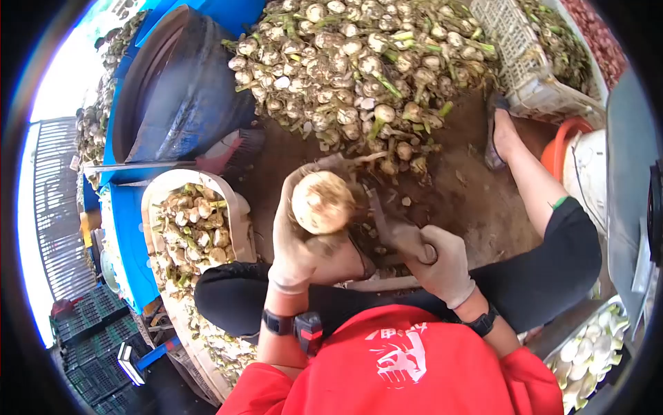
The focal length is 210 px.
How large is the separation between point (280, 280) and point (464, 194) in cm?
56.4

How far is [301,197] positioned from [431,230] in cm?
18.6

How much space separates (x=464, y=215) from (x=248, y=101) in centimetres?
78.8

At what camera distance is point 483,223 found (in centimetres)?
56.2

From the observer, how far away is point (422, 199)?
60.5cm

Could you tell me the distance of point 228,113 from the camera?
1.781ft

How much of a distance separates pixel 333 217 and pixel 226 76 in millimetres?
560

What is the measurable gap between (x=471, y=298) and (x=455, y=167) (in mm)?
434

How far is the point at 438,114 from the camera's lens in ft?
1.607

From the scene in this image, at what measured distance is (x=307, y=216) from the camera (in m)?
0.205

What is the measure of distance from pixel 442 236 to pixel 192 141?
68.6cm

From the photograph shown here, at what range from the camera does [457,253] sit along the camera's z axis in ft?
0.809

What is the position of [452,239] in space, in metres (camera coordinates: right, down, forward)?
(0.147, 0.033, 0.254)

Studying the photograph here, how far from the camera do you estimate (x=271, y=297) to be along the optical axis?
263 millimetres

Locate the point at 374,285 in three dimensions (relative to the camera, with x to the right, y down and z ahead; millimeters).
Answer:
(76, 168, 484)

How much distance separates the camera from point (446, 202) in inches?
22.94

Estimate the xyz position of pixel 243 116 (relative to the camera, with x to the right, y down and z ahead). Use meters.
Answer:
(-0.342, -0.337, 0.615)

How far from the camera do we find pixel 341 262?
0.530 metres
